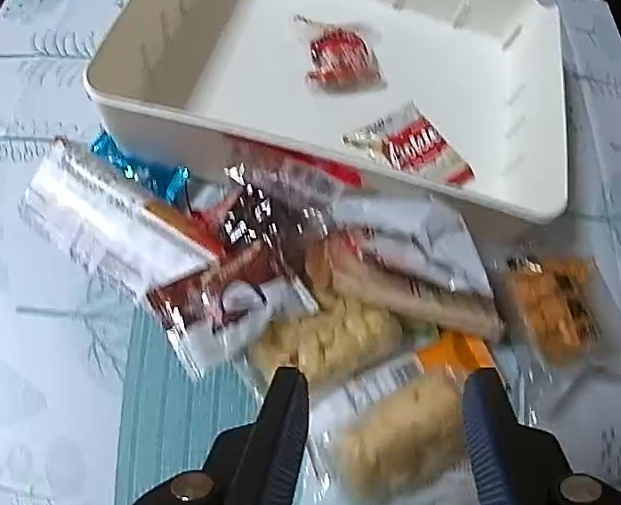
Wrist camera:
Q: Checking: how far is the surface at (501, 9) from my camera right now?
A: 43.8cm from the camera.
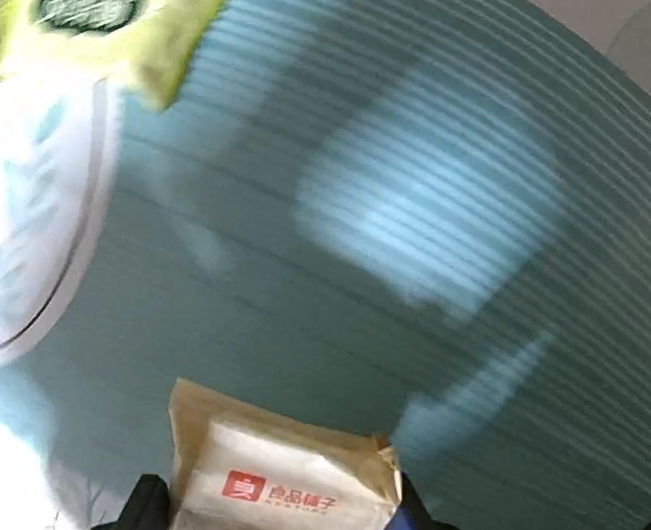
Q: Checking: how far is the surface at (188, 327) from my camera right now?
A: 10.9cm from the camera.
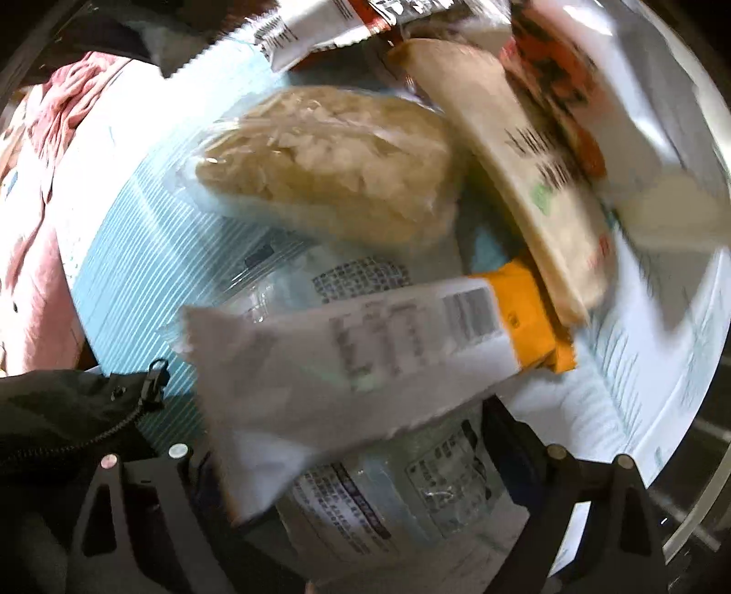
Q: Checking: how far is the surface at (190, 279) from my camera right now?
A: 11.6cm from the camera.
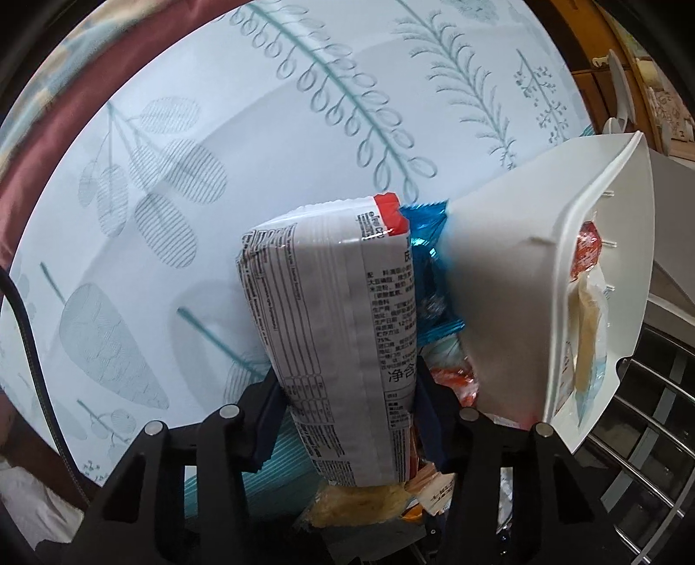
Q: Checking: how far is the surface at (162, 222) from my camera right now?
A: 9.7cm from the camera.
